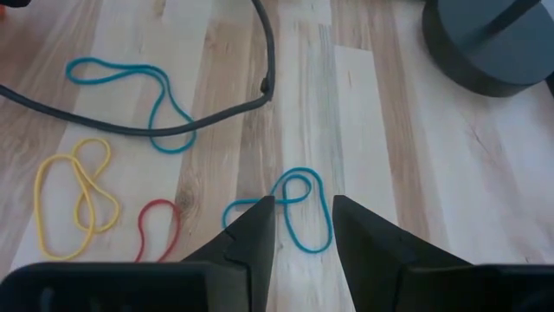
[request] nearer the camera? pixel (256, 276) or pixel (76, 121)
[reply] pixel (256, 276)
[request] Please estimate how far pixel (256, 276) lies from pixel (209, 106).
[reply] 7.7 in
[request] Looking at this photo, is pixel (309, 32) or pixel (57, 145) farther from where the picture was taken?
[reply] pixel (309, 32)
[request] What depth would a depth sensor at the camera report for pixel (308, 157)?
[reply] 9.3 in
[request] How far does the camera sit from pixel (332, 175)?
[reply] 9.2 in
